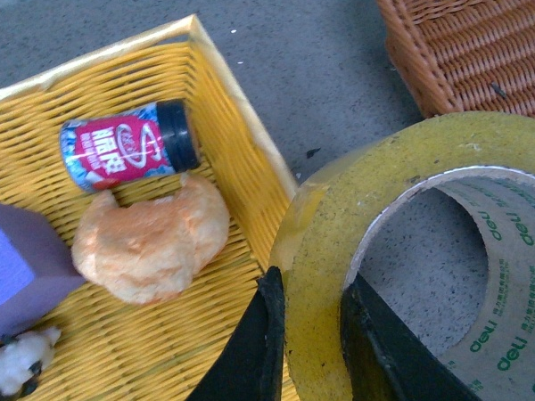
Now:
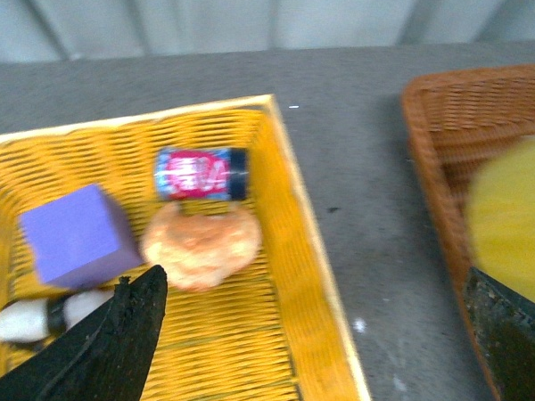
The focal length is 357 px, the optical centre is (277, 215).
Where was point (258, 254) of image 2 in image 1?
[231, 231]
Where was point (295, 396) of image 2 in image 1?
hidden
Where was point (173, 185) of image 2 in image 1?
[93, 171]
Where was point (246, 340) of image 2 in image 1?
hidden
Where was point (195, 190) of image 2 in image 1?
[126, 170]
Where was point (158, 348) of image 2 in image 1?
[136, 378]
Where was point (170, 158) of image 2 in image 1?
[76, 135]
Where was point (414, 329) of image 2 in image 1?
[437, 274]
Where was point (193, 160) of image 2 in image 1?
[109, 132]
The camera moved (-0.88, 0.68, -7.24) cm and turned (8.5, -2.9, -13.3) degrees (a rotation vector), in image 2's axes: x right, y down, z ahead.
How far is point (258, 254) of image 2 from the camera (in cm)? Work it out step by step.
Match in image 1: (231, 231)
Lens distortion: small
Corrected for the turn = (231, 231) rotated by (-8.5, 2.9, 13.3) degrees = (240, 275)
Disparity in y = 275 - 254 = 21 px
Pixels from centre = 275 - 215 = 60 px
Depth = (focal length · move down - pixels from centre · move ahead) / disparity = (357 · 0.68 - 60 · (-7.24)) / 21 = (242.76 - (-434.4)) / 21 = 677.16 / 21 = 32.2 cm
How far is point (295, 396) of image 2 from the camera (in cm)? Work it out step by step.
Match in image 1: hidden, so can't triangulate
Depth by eye ≈ 28.4 cm
